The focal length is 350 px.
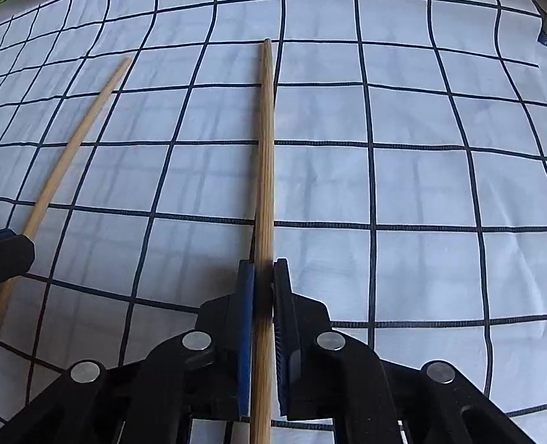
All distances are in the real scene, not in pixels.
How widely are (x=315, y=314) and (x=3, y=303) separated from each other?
15.4 centimetres

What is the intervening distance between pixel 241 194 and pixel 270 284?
0.04 m

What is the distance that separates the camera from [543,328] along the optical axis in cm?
10.9

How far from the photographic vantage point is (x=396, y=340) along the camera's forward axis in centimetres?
11.8

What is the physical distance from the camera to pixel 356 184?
0.14 meters

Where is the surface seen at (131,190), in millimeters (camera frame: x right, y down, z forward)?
(-67, -14, 156)

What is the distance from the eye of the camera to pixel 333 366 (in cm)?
7.3

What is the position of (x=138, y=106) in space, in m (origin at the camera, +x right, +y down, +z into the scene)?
(-0.076, -0.063, 0.178)

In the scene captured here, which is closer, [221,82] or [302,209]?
[302,209]

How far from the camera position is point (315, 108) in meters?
0.16

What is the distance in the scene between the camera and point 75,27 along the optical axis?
220 mm

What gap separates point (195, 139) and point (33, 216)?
9.6cm

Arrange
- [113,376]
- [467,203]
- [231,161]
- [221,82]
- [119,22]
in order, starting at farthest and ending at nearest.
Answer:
1. [119,22]
2. [221,82]
3. [231,161]
4. [467,203]
5. [113,376]

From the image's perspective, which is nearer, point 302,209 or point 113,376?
point 113,376

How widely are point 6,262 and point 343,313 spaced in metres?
0.14

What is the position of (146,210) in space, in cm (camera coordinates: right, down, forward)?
(-5.7, -0.5, 15.1)

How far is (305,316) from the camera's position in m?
0.09

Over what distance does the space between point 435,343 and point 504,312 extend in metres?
0.03

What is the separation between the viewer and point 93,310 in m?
0.13

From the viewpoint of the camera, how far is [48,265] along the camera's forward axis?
14.3cm

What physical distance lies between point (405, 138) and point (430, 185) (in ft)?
0.09

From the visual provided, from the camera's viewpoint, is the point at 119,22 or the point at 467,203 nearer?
the point at 467,203

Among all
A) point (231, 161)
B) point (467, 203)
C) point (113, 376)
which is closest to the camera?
point (113, 376)
